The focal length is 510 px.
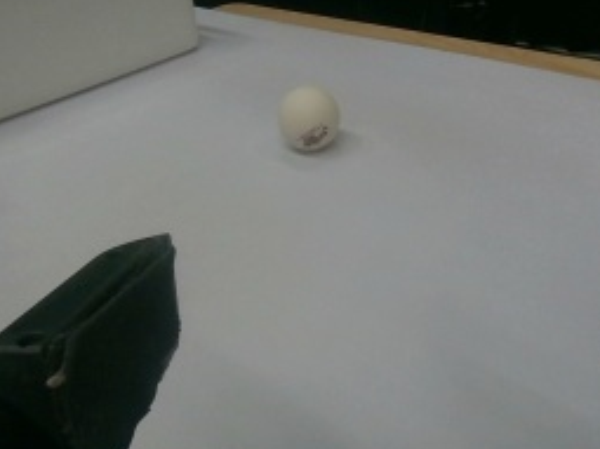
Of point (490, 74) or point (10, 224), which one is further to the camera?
point (490, 74)

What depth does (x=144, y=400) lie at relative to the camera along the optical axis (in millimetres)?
80

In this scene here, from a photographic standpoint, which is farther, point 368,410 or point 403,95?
point 403,95

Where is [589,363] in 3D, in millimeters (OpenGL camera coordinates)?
(110, -53, -183)

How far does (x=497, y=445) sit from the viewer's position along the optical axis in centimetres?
16.4

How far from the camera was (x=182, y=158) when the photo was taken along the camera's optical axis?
0.34 meters

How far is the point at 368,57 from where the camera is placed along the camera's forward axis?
0.46 metres

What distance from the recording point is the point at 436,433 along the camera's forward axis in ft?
0.56

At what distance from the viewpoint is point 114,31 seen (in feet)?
1.47

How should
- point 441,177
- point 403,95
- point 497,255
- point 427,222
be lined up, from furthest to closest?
point 403,95, point 441,177, point 427,222, point 497,255

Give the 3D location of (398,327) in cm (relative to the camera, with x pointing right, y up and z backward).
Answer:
(4.1, -4.3, -20.9)

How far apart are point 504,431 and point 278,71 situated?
0.37 m

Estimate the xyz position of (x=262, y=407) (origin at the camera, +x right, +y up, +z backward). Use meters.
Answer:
(-0.013, -0.067, -0.187)

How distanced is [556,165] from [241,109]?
0.23 metres

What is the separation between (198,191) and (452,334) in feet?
0.57

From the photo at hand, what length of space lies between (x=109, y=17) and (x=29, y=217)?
0.707ft

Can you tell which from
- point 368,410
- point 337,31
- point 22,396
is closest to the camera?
point 22,396

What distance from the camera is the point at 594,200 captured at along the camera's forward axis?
0.26m

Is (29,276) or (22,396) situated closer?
(22,396)

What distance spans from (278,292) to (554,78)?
11.89 inches

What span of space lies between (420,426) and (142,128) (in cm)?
30.1

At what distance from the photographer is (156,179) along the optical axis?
0.33 metres

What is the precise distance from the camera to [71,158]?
1.182ft
